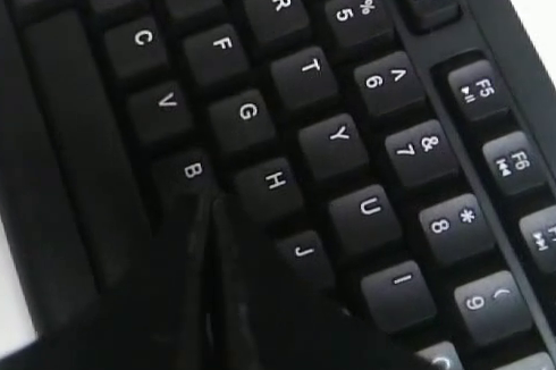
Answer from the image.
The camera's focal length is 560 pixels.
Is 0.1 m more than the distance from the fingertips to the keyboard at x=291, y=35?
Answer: Yes.
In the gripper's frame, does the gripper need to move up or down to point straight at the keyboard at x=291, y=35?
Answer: Up.
